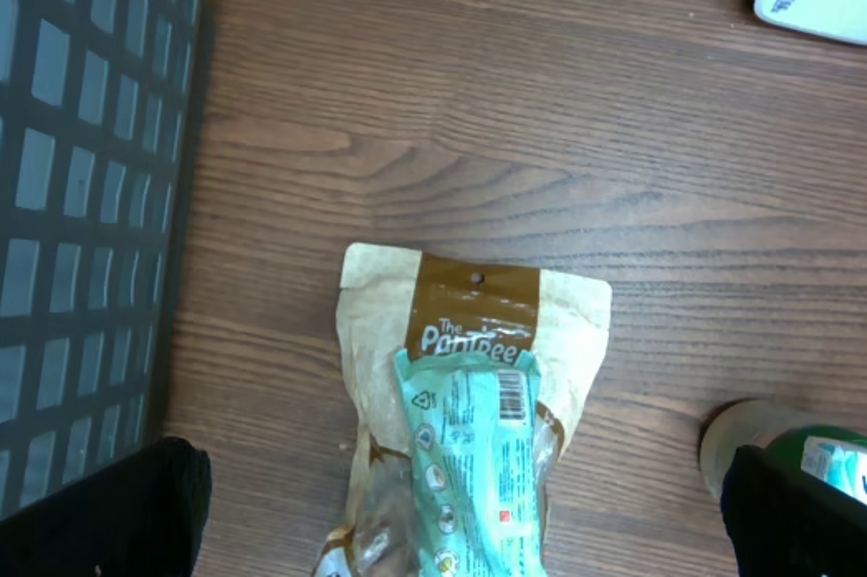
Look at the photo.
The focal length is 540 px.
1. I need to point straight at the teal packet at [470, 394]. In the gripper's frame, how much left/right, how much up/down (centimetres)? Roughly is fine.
1 centimetre right, 10 centimetres down
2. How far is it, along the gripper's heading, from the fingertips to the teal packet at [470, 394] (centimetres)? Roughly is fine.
14 centimetres
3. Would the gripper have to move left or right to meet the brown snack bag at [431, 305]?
left
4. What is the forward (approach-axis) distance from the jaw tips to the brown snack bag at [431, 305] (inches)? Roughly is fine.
7 inches
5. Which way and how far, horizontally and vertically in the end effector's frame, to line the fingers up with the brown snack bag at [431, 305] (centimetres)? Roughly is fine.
2 centimetres left, 7 centimetres down
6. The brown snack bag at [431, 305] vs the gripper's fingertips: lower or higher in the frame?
higher
